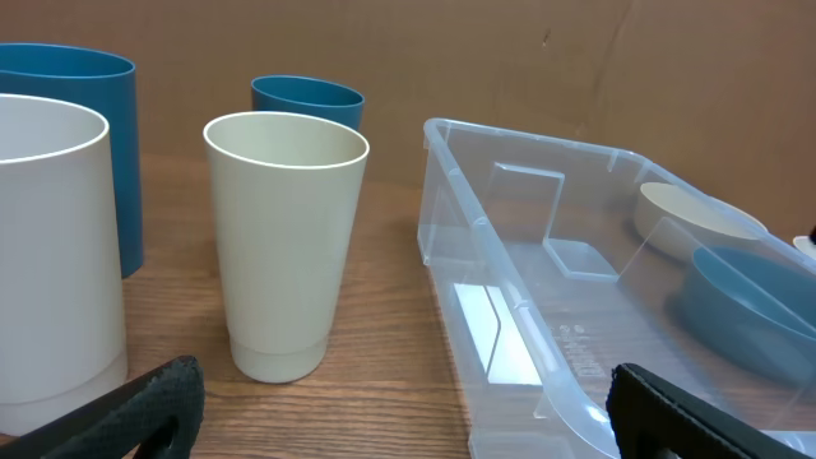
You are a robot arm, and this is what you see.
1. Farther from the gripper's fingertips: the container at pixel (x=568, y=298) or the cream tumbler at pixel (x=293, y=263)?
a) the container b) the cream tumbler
a
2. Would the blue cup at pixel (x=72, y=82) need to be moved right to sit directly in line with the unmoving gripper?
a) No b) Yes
b
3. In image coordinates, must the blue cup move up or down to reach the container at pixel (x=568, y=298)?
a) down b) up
a
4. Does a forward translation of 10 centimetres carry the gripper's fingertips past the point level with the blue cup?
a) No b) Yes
a
